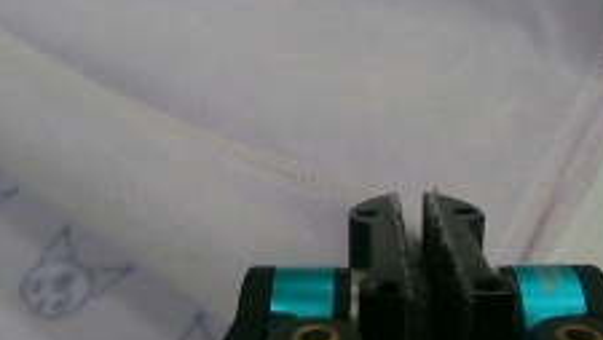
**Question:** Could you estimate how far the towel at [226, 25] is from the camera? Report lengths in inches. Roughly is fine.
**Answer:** About 8 in.

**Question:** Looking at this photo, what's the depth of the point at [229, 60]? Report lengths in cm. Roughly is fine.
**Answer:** About 20 cm.

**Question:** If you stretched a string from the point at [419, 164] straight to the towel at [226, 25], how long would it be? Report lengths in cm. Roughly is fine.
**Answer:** About 9 cm.

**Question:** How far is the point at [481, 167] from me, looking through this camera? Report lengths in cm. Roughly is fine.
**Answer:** About 16 cm.

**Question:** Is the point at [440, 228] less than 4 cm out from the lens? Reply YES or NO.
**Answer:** NO.

